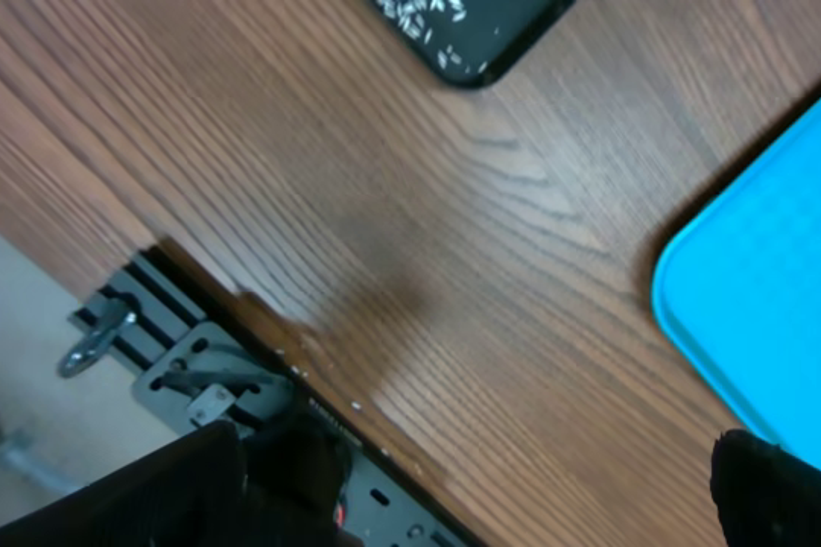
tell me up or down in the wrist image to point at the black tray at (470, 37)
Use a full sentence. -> For the jaws to point directly at the black tray, the camera frame direction is up.
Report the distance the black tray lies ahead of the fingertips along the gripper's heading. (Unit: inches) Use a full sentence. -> Counting only the direction the gripper points, the black tray is ahead of the jaw tips by 9.6 inches.
